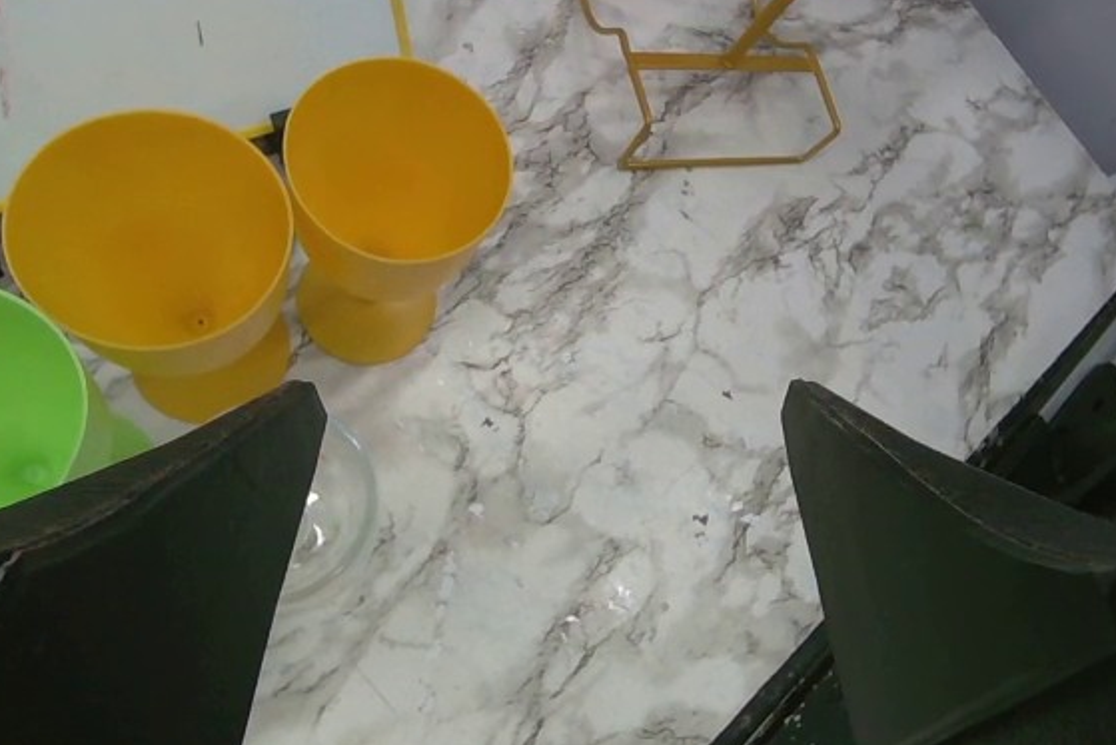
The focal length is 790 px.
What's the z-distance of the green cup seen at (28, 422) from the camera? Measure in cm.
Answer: Its depth is about 29.7 cm.
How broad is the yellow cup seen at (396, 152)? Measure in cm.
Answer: The yellow cup seen at (396, 152): about 7.7 cm.
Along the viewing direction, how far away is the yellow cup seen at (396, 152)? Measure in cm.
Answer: 34.1 cm or so.
